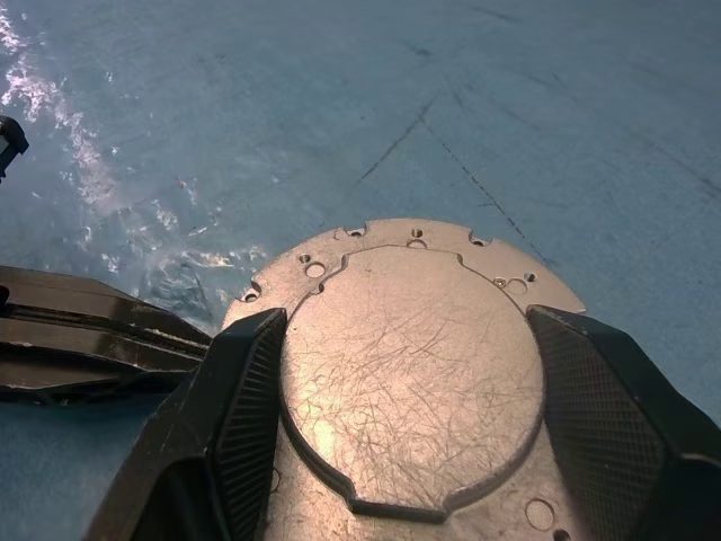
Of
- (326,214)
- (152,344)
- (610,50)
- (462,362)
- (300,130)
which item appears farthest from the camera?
(610,50)

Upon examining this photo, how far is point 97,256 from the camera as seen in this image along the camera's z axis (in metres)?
0.163

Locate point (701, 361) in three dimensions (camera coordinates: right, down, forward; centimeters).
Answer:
(11.5, 2.9, 14.5)

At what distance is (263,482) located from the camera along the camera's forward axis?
7.9 cm

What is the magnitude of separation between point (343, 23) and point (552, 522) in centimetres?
26.5

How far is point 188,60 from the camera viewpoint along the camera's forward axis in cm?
23.3

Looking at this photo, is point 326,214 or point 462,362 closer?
point 462,362

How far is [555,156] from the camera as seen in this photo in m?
0.199

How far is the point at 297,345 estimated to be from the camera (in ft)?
0.314

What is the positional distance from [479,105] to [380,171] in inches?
2.76

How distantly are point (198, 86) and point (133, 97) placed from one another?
0.032 meters

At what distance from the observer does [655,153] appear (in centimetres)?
20.2

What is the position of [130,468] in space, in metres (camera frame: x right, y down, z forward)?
(-0.030, 0.026, 0.059)

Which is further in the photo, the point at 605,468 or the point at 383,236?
the point at 383,236

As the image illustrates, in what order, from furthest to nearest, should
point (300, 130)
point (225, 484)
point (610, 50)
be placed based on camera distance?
point (610, 50)
point (300, 130)
point (225, 484)

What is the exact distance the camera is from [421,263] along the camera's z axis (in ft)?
0.355

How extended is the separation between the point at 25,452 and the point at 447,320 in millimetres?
124

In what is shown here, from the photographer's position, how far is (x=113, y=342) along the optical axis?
10.9cm

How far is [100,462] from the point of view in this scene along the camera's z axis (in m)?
0.124

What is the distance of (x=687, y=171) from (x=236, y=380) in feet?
0.712

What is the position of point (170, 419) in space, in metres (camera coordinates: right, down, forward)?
(-0.028, 0.022, 0.066)

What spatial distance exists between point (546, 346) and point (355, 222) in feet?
0.323

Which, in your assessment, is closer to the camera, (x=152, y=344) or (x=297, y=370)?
(x=297, y=370)
